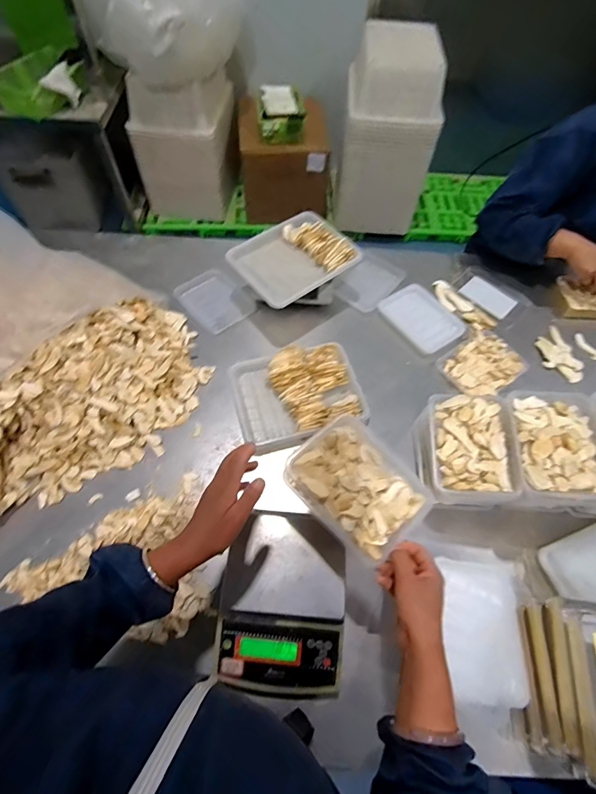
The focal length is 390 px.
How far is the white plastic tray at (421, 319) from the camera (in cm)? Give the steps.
Opposite edges: (393, 293), (449, 345)
Actual size: about 18.4 cm
Apparent size = sqrt((449 - 393)^2 + (345 - 293)^2) = 76 px
Distance = focal length * actual size / apparent size = 390 * 18.4 / 76 = 94.4 cm
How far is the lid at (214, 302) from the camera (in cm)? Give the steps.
Opposite edges: (197, 275), (233, 325)
Actual size: about 15.4 cm
Apparent size = sqrt((233 - 197)^2 + (325 - 275)^2) = 62 px
Distance = focal length * actual size / apparent size = 390 * 15.4 / 62 = 96.9 cm
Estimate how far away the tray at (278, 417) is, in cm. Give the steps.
Opposite edges: (237, 413), (355, 376)
Actual size: about 26.4 cm
Apparent size = sqrt((355 - 237)^2 + (413 - 376)^2) = 124 px
Distance = focal length * actual size / apparent size = 390 * 26.4 / 124 = 83.0 cm
